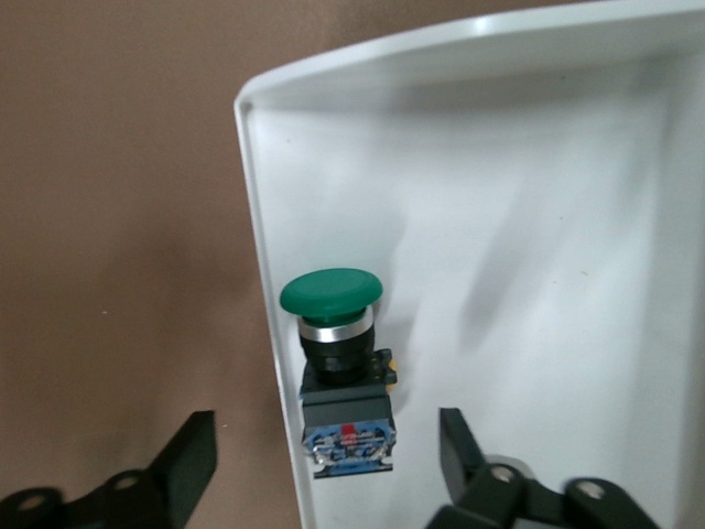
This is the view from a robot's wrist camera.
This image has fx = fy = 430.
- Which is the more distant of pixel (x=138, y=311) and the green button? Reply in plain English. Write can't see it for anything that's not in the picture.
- It would be pixel (x=138, y=311).
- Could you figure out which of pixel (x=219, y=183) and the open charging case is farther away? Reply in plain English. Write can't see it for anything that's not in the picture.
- can't see it
